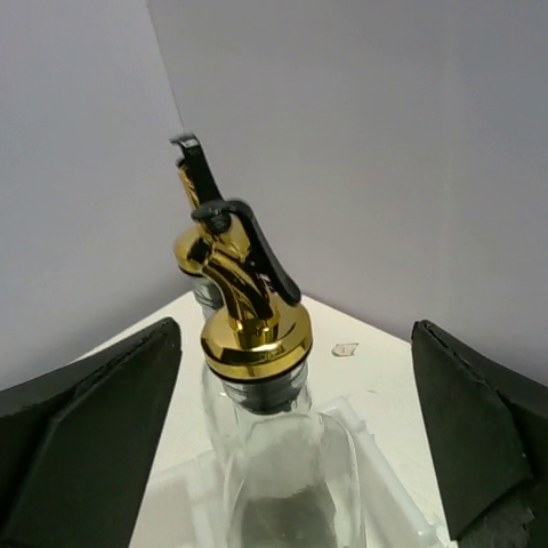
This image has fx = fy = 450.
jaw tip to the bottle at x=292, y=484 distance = 6.7 centimetres
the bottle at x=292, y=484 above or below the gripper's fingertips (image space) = below
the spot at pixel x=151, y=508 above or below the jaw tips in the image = below
